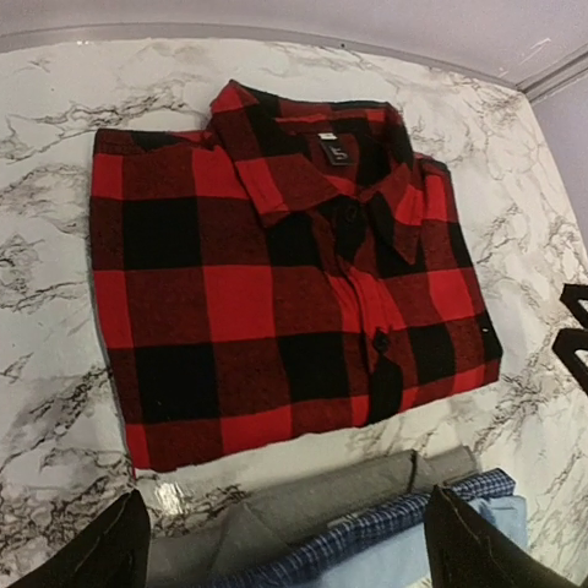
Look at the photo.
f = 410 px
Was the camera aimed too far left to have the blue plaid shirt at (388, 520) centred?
yes
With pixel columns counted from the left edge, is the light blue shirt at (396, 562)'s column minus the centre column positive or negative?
positive
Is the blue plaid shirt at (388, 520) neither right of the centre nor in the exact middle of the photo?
no
